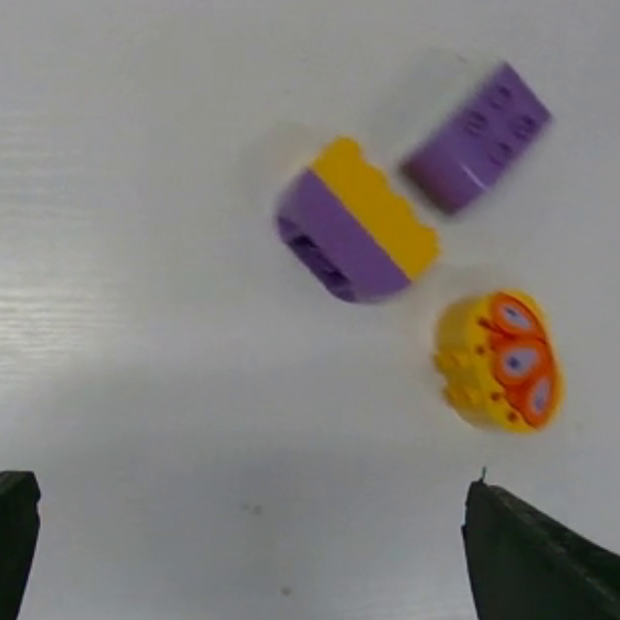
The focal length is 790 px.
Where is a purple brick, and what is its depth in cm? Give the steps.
Position in the image: (453, 168)
Edge pixels: (427, 194), (531, 90)
Size in the image = √((531 − 427)² + (194 − 90)²) = 147 px
Real size ≈ 5.9 cm
Distance = focal length × real size ÷ size in the image = 790 × 5.9 ÷ 147 = 31.7 cm
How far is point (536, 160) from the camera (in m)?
0.368
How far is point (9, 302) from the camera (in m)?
0.313
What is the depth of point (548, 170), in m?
0.370
